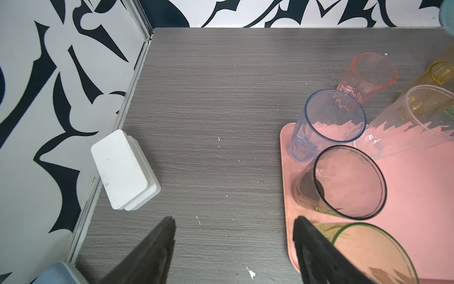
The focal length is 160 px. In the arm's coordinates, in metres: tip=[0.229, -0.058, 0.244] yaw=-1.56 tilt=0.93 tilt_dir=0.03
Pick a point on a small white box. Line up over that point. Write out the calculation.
Small white box: at (128, 178)
Spot straight below the gripper: (235, 222)
Error right in the image ≈ -0.193 m
Error up in the image ≈ 0.071 m
Image right, in the arm's axes = (cos(yaw), sin(yaw)) = (cos(-1.56), sin(-1.56)) = (0.011, -1.000)
Image up, in the arm's axes = (-sin(yaw), cos(yaw)) = (1.000, 0.011)
Move = error right × image right + error up × image up = -0.193 × (0.011, -1.000) + 0.071 × (1.000, 0.011) = (0.069, 0.194) m
New position = tip + move = (0.229, -0.058) + (0.069, 0.194) = (0.298, 0.136) m
Length of the move = √(0.069² + 0.194²) = 0.206 m
Lined up before moving (within 0.02 m)? 0.206 ≥ 0.02, so no
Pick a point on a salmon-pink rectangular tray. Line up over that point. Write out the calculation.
Salmon-pink rectangular tray: at (416, 215)
Spot straight below the gripper: (235, 222)
Error right in the image ≈ 0.342 m
Error up in the image ≈ 0.007 m
Image right, in the arm's axes = (cos(yaw), sin(yaw)) = (cos(-1.56), sin(-1.56)) = (0.011, -1.000)
Image up, in the arm's axes = (-sin(yaw), cos(yaw)) = (1.000, 0.011)
Move = error right × image right + error up × image up = 0.342 × (0.011, -1.000) + 0.007 × (1.000, 0.011) = (0.011, -0.342) m
New position = tip + move = (0.229, -0.058) + (0.011, -0.342) = (0.240, -0.400) m
Length of the move = √(0.011² + (-0.342)²) = 0.342 m
Lined up before moving (within 0.02 m)? 0.342 ≥ 0.02, so no
